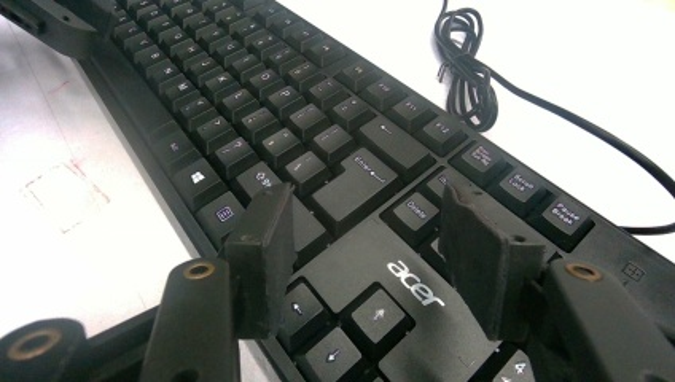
Tell me which of the spot at pixel 53,137 and the spot at pixel 639,272 is more distant from the lens.
Answer:
The farther one is the spot at pixel 53,137.
i need the depth for the spot at pixel 339,37
Answer in centimetres.
Answer:
Depth: 24.3 centimeters.
What depth would a depth sensor at the camera report for the spot at pixel 535,280? Answer in centimetres.
Answer:
Somewhere near 7.0 centimeters.
Could you estimate how far the spot at pixel 250,97 is from the camera? Answer in centimetres.
Answer:
Close to 17.5 centimeters.
